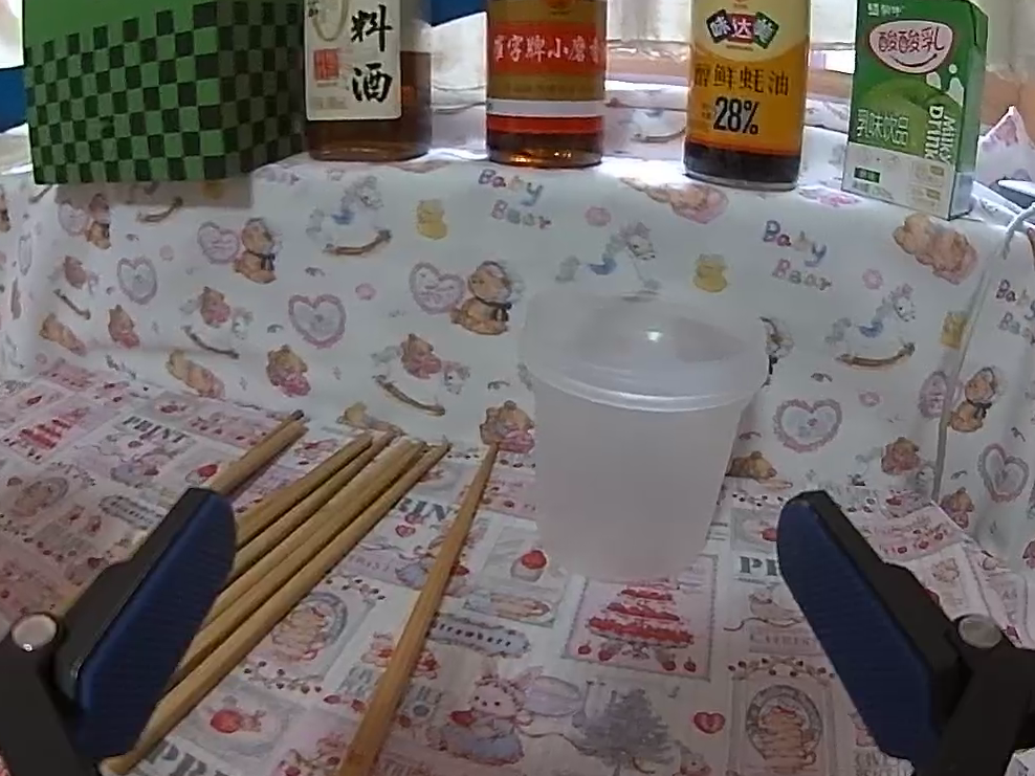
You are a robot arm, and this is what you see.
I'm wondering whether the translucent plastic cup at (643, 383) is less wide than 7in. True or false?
true
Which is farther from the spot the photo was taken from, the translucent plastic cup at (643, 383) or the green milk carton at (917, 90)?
The green milk carton is the farther one.
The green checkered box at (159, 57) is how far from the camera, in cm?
Looks like 28.0cm.
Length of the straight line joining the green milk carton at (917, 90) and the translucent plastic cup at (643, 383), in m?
My estimate is 0.204m.
